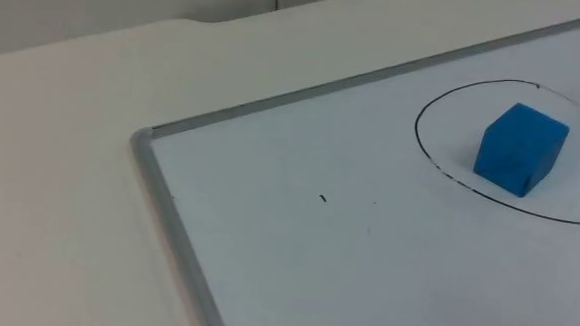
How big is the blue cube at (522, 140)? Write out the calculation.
True span ≈ 6.9 cm
Opposite edges: (500, 186), (537, 111)
Apparent span = √((537 - 500)² + (186 - 111)²) = 84 px
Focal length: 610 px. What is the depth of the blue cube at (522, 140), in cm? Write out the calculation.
Distance = focal length · true span / apparent span = 610 · 6.9 / 84 = 50.1 cm
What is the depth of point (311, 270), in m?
0.48
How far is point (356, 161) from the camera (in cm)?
56.0
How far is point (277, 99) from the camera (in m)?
0.62
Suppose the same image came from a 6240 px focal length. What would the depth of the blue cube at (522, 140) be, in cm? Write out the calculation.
Distance = focal length · true span / apparent span = 6240 · 6.9 / 84 = 512.6 cm
